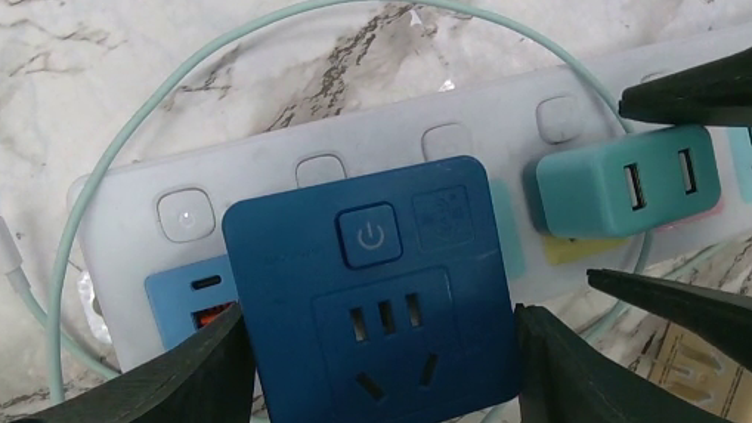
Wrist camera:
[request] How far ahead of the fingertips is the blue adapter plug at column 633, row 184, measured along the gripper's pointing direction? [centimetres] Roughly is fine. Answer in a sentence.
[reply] The approach-axis offset between the TCP and the blue adapter plug at column 633, row 184 is 3cm.
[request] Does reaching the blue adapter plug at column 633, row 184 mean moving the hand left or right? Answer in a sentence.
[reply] Compared with the jaws, the blue adapter plug at column 633, row 184 is off to the right.
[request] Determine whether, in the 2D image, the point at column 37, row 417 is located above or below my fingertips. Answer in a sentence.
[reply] In the 2D image, the point at column 37, row 417 is below the fingertips.
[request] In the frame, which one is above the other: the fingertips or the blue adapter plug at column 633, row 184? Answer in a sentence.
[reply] The blue adapter plug at column 633, row 184 appears above the fingertips in the frame.
